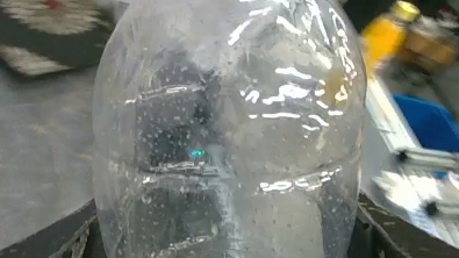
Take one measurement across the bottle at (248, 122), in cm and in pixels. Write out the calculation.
Real size ≈ 5.4 cm
Endpoints: (93, 122), (363, 122)
Size in the image = 363 − 93 = 270 px
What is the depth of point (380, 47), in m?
0.780
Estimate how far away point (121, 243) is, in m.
0.086
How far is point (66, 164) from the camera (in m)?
0.536
